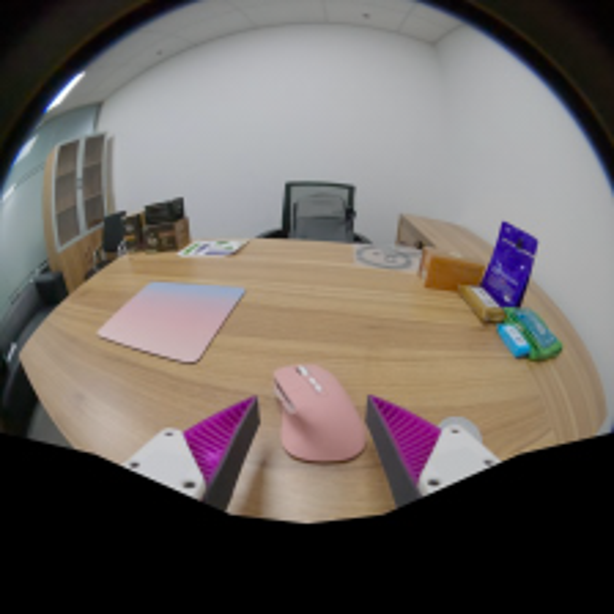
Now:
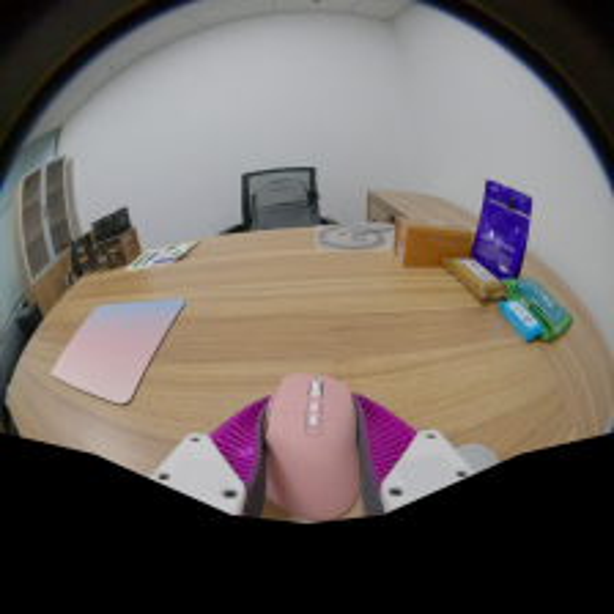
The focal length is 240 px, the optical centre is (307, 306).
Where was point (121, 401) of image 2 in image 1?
[189, 360]
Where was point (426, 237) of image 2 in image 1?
[445, 265]
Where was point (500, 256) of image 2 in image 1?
[505, 287]
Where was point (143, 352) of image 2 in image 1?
[209, 324]
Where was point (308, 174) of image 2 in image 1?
[347, 191]
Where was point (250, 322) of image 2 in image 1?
[303, 313]
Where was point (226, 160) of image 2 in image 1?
[270, 166]
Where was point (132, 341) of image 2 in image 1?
[196, 315]
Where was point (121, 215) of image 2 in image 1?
[178, 204]
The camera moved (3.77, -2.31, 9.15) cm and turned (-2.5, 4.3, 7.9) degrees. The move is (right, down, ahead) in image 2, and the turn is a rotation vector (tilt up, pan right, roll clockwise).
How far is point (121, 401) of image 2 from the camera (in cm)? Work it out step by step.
In image 1: (189, 360)
Lens distortion: too large to triangulate
Depth ≈ 18.9 cm
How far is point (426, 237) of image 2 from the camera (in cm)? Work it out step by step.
In image 1: (445, 265)
Lens distortion: too large to triangulate
Depth ≈ 37.6 cm
